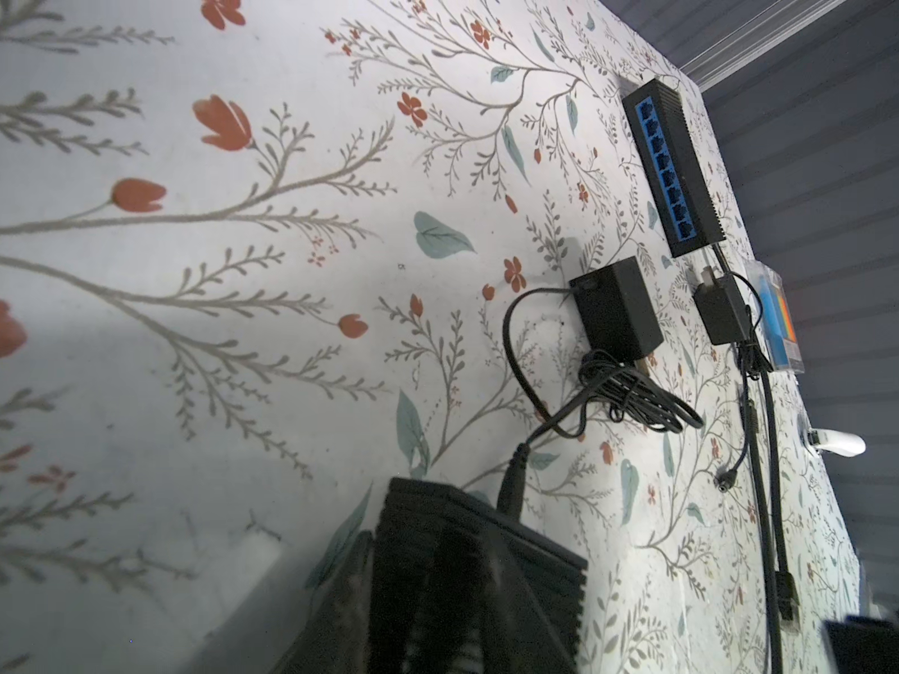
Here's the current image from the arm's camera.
If y increases upward from the bottom of the image, is the y of the power adapter located at (611, 293) minus the y of the black ribbed network switch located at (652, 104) negative or positive?
Negative.
Measuring sideways from the power adapter located at (611, 293), which edge of the frame, left or right, could a ruler reach in the shortest distance?
Right.
If the gripper moves left in the camera's view, relative to the power adapter located at (611, 293) is it heading toward it or away from it?
Away from it.
Rejecting the object shown higher in the frame, which of the power adapter located at (611, 293) or the black ribbed network switch would be chosen?
The power adapter.
